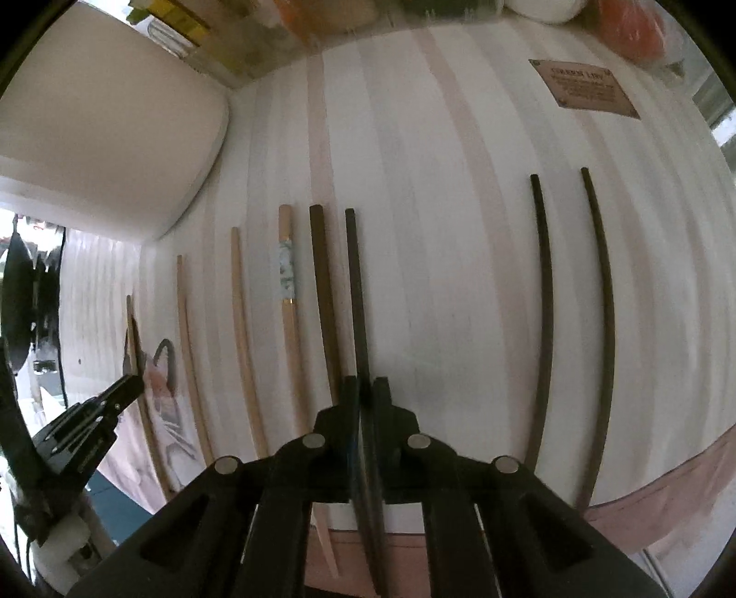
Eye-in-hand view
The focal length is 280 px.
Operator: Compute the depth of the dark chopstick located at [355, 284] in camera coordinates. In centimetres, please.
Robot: ~13.1 cm
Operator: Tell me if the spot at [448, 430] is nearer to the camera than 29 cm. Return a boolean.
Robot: true
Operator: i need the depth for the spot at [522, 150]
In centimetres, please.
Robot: ~11.0 cm
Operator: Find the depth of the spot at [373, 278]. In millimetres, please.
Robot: ~130 mm
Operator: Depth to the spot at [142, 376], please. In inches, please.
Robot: ~7.1 in
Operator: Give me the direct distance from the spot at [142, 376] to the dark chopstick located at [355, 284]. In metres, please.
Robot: ~0.203 m
